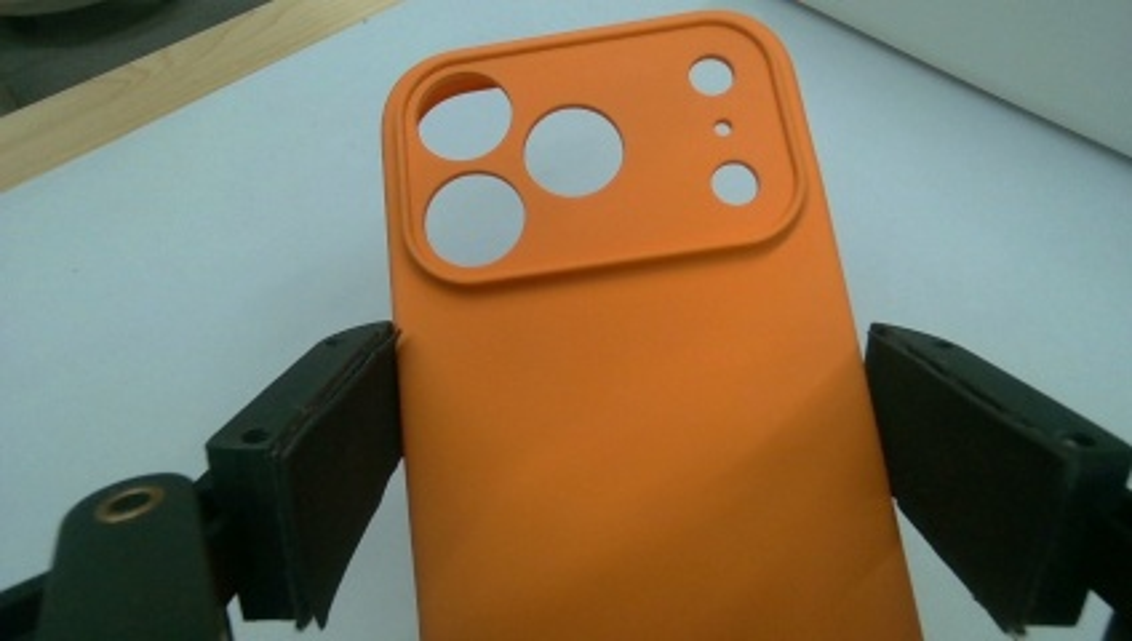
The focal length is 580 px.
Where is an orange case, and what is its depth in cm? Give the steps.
Location: (650, 500)
Endpoints: (400, 365), (849, 322)
Apparent size = √((849 − 400)² + (365 − 322)²) = 451 px
Real size ≈ 6.7 cm
Distance from the camera = focal length × real size / apparent size = 580 × 6.7 / 451 = 8.6 cm
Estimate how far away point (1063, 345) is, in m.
0.201
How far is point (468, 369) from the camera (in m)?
0.086
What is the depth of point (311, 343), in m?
0.212
